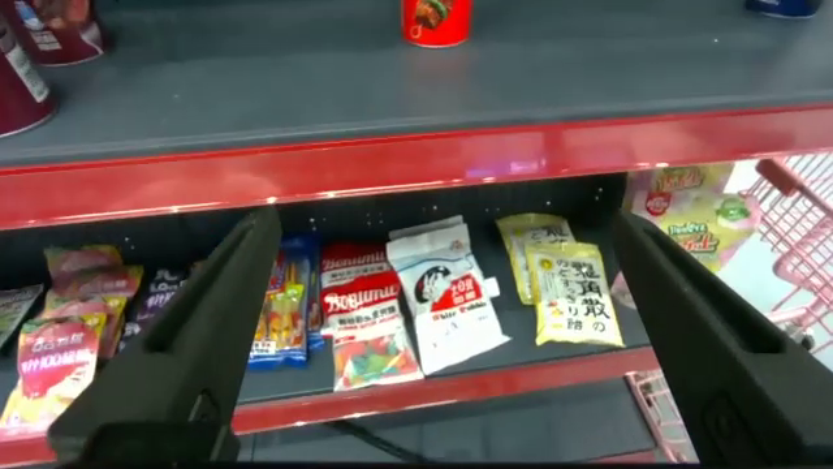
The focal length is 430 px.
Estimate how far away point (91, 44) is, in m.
0.392
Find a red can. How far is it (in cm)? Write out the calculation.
Position in the image: (426, 21)
Endpoints: (402, 24), (470, 24)
Apparent span = 470 - 402 = 68 px
Physical span: about 6.5 cm
Depth = focal length * physical span / apparent span = 430 * 6.5 / 68 = 41.1 cm
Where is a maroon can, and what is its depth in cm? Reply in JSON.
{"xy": [27, 102], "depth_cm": 31.3}
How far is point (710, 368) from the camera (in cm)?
8.3
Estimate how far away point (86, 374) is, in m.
0.602
